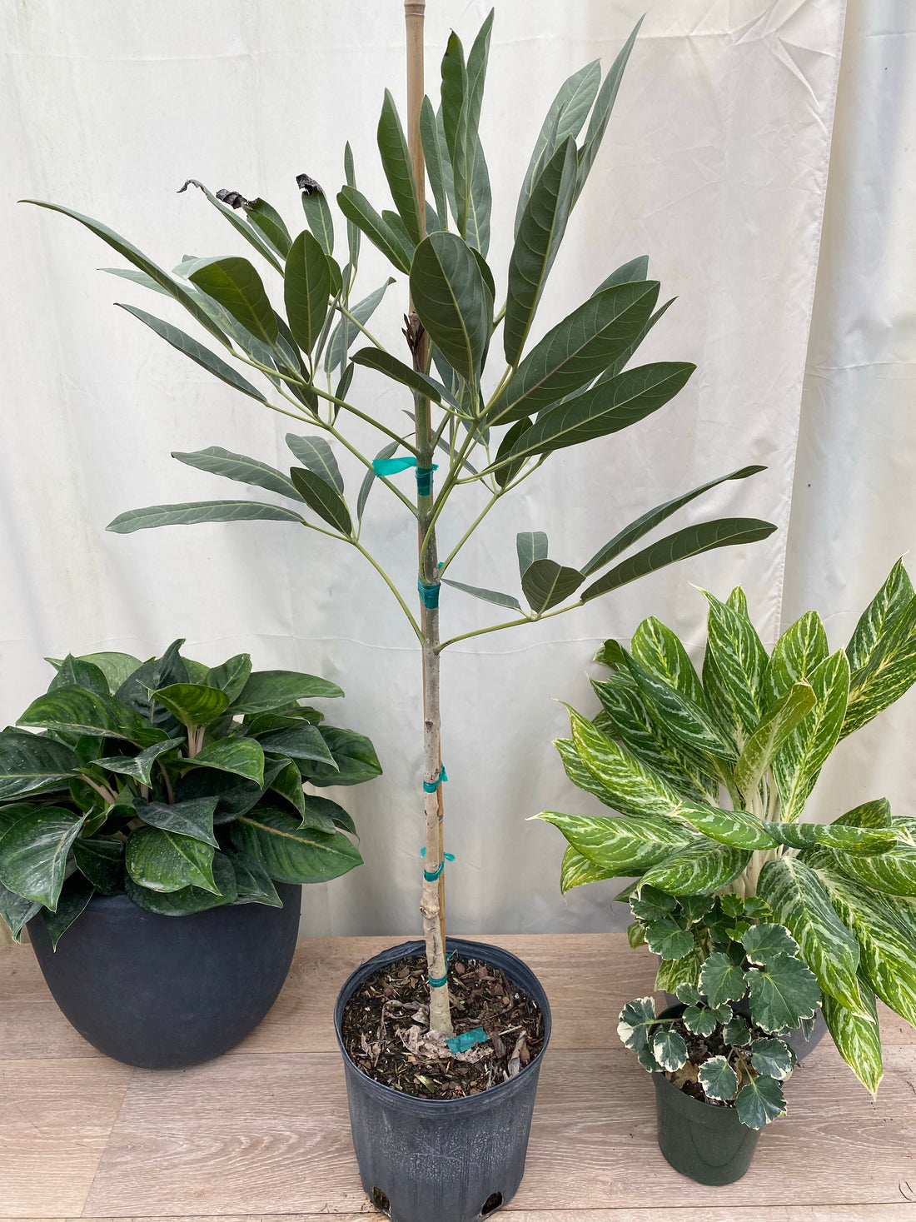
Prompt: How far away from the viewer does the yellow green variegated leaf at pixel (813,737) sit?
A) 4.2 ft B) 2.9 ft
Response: A

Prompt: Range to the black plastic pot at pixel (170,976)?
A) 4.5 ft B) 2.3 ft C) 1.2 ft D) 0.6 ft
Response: A

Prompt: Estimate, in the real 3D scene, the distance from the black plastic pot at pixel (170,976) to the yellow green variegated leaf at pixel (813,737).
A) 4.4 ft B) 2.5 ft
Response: B

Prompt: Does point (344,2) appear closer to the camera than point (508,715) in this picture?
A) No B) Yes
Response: B

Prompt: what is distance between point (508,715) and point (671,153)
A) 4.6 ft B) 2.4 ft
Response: B

